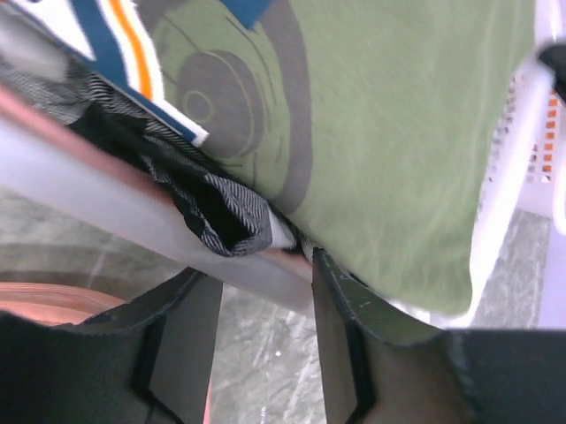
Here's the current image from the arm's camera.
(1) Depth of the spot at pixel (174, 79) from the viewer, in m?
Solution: Close to 0.100 metres.
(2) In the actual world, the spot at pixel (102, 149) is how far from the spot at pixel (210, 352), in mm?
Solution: They're about 73 millimetres apart.
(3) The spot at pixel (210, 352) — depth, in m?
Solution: Estimated at 0.117 metres.
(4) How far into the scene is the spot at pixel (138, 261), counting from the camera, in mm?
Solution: The camera is 202 millimetres from the spot at pixel (138, 261).
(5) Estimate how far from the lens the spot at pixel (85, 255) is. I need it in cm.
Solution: Approximately 18.5 centimetres.
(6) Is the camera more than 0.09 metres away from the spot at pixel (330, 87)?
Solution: yep
